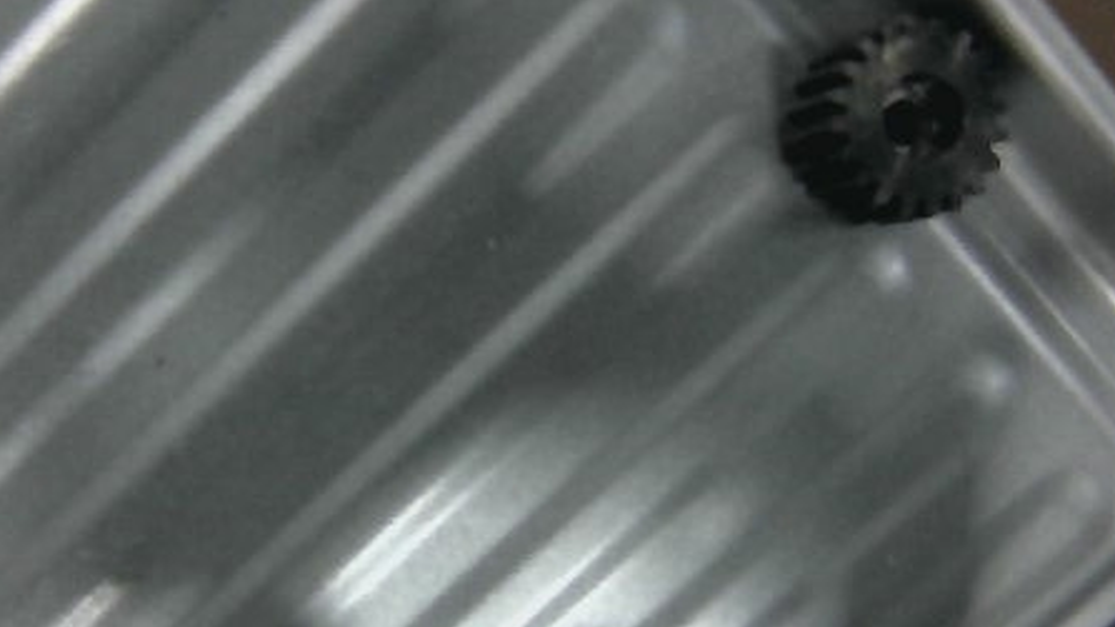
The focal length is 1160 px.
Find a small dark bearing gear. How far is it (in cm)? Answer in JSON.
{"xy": [893, 131], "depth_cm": 12.6}
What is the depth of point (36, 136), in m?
0.130
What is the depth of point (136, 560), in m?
0.140
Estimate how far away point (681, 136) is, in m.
0.133
